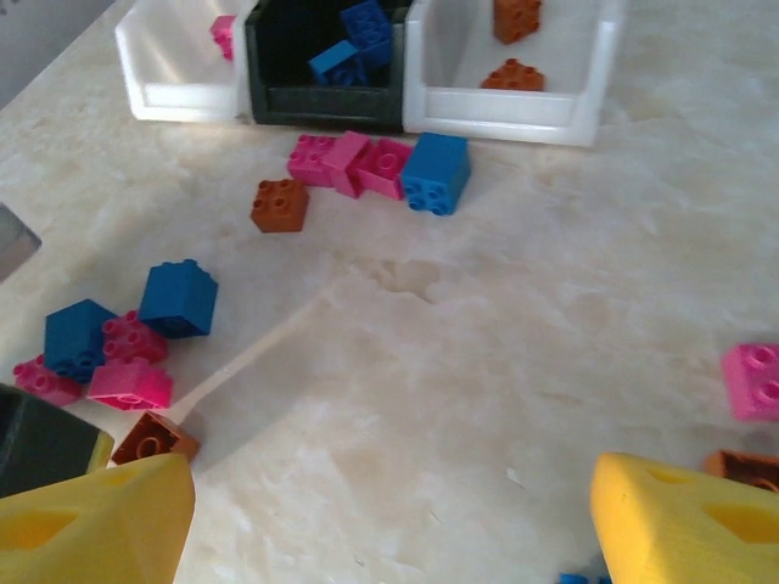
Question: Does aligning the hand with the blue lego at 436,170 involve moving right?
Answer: Yes.

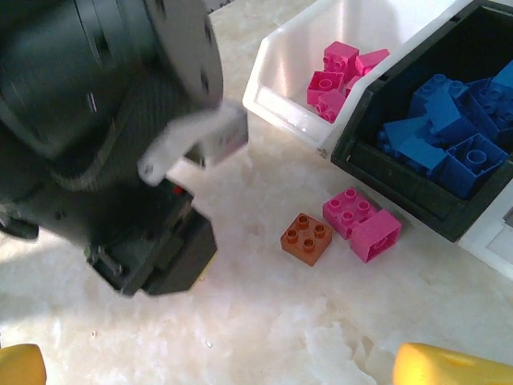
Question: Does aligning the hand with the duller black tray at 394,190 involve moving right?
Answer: Yes.

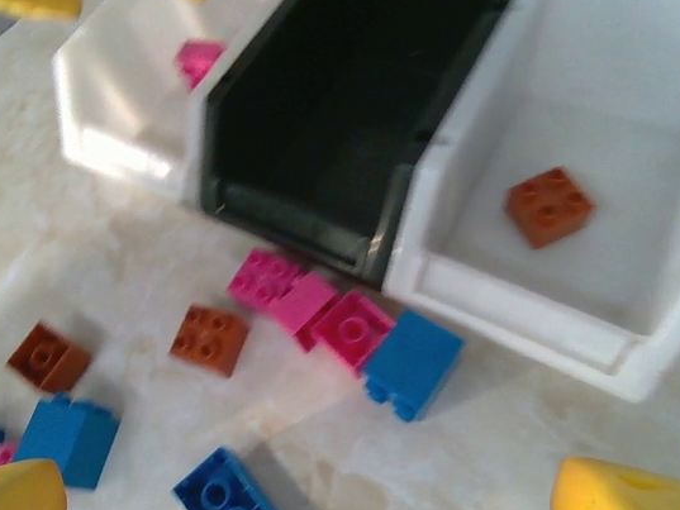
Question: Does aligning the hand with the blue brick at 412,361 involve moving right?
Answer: Yes.

